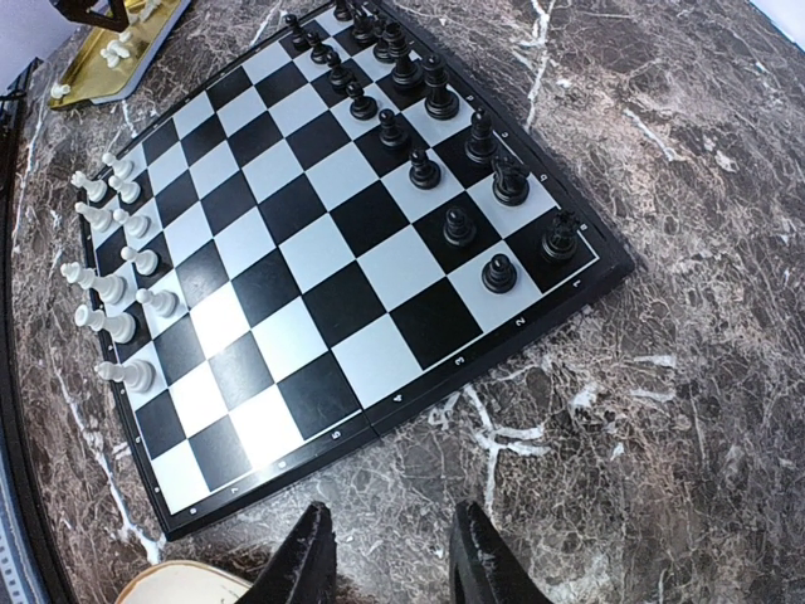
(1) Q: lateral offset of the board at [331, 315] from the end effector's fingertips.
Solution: left 2.9 cm
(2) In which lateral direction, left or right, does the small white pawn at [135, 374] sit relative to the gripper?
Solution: left
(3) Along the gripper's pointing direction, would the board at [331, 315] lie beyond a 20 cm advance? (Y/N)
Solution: N
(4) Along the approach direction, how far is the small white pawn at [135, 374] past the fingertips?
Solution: around 11.1 cm
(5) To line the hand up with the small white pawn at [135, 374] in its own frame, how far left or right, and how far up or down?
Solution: left 14.5 cm, then down 4.0 cm
